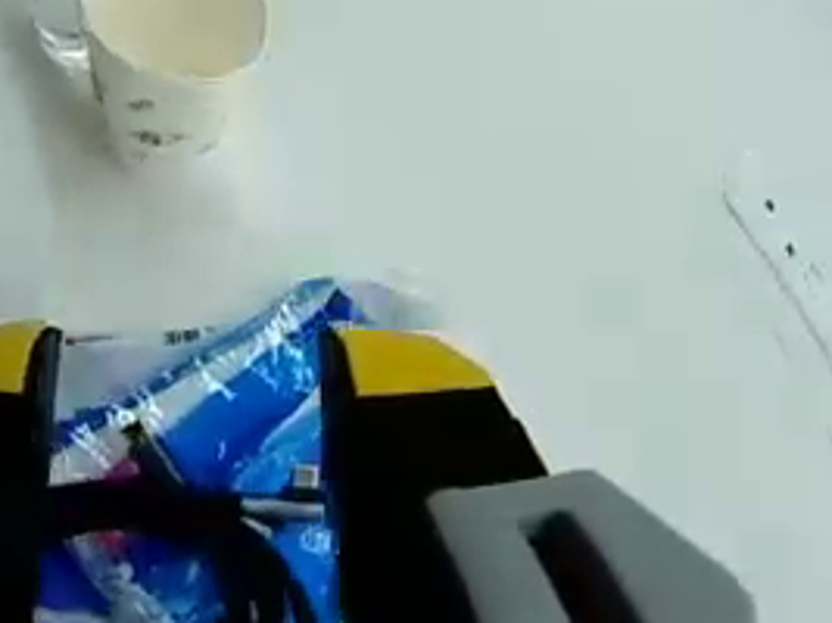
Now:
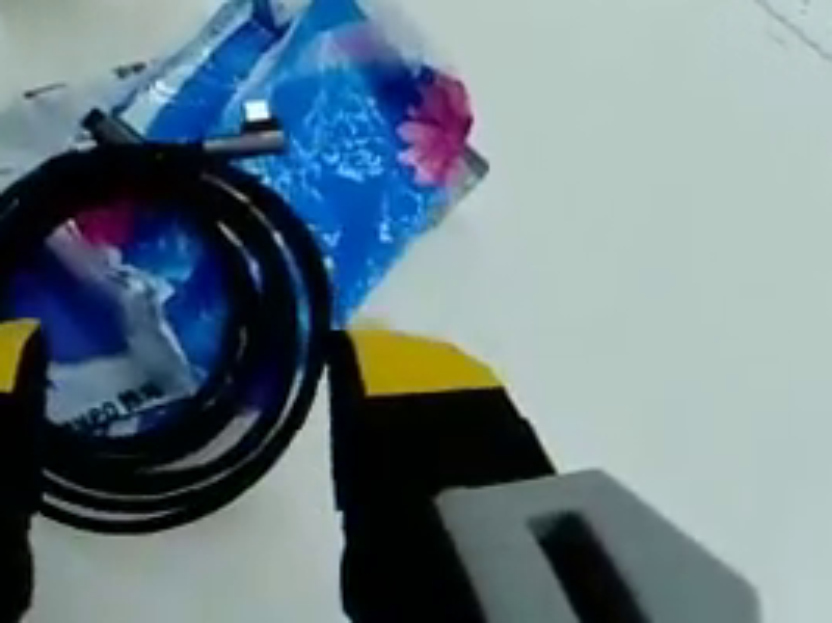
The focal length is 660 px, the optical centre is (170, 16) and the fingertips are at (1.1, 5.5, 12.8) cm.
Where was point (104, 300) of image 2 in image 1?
[102, 588]
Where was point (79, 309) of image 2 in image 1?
[75, 576]
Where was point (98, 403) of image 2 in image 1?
out of view
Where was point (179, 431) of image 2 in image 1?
out of view
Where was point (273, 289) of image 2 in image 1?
[267, 622]
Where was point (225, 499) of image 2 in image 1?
out of view
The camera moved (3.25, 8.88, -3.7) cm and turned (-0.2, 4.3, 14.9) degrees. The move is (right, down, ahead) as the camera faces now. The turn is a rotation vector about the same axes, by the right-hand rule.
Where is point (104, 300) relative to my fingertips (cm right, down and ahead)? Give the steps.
Match in image 1: (102, 588)
Lens distortion: too large to triangulate
Depth ~ 18.0 cm
Right of the camera ~ -1.9 cm
Down from the camera ~ 8.3 cm
Offset = (right, down, depth) - fingertips = (-1.9, 8.3, 18.0) - (1.1, 5.5, 12.8) = (-3.0, 2.8, 5.2) cm
Between the fingers? no
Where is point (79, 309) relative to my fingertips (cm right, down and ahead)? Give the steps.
Match in image 1: (75, 576)
Lens distortion: too large to triangulate
Depth ~ 18.7 cm
Right of the camera ~ -2.8 cm
Down from the camera ~ 9.0 cm
Offset = (right, down, depth) - fingertips = (-2.8, 9.0, 18.7) - (1.1, 5.5, 12.8) = (-3.9, 3.5, 5.9) cm
Between the fingers? no
